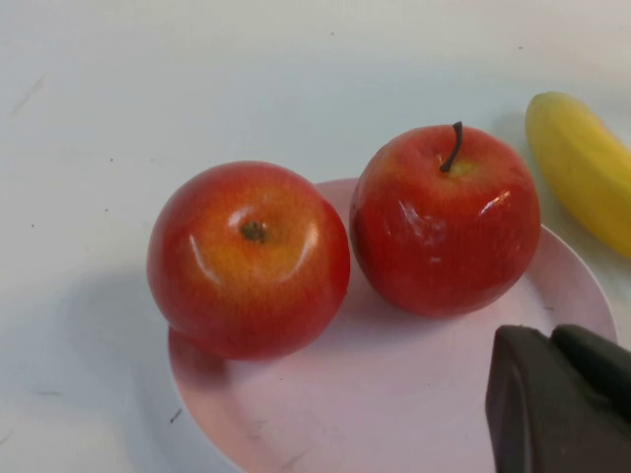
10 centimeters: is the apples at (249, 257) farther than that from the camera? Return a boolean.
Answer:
true
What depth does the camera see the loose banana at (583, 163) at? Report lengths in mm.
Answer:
256
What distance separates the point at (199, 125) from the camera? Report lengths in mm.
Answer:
303
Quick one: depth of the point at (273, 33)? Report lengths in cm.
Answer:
36.0
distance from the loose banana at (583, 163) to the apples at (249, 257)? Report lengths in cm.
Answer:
16.5
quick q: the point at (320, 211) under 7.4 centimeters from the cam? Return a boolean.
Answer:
false
